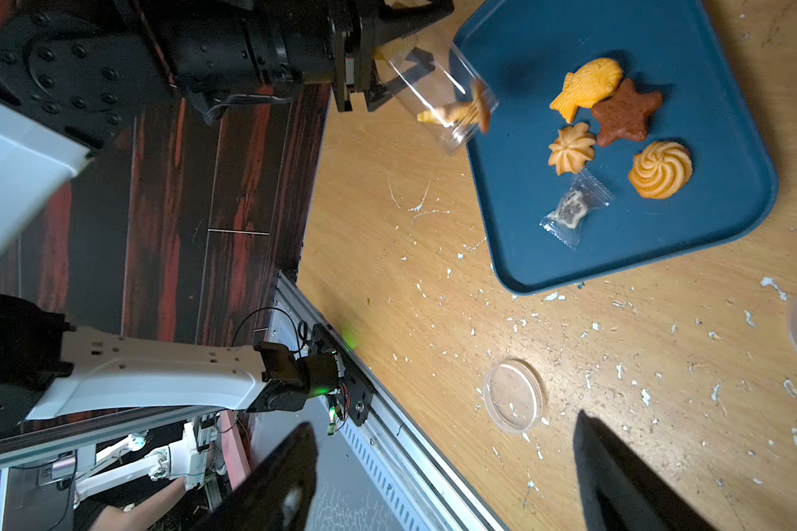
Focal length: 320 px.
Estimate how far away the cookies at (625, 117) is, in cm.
25.3
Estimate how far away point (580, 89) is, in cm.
28.3
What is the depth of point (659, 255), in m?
0.253
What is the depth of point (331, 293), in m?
0.596
